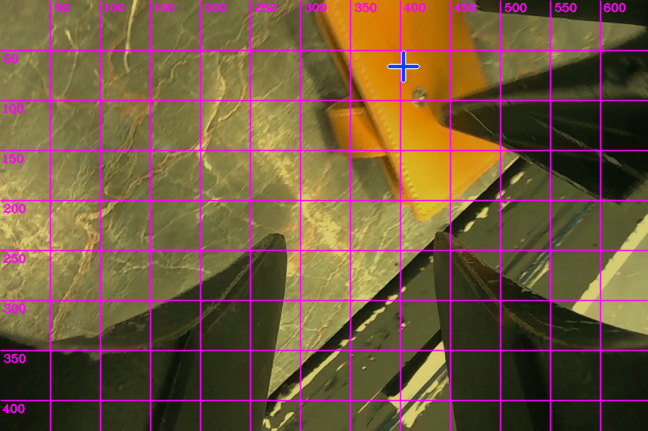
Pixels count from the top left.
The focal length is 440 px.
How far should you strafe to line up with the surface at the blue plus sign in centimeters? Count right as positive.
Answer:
+1.9
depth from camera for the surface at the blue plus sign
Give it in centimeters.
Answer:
18.6
